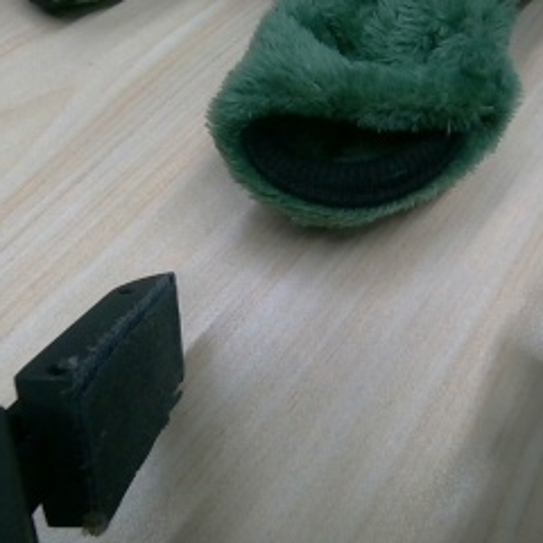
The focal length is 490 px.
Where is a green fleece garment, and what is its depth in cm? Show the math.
Location: (401, 71)
Endpoints: (209, 113), (510, 113)
Apparent span = 510 − 209 = 301 px
Actual span ≈ 5.9 cm
Distance = focal length × actual span / apparent span = 490 × 5.9 / 301 = 9.6 cm
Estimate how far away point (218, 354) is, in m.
0.10
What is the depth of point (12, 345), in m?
0.11
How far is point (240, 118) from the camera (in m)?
0.09
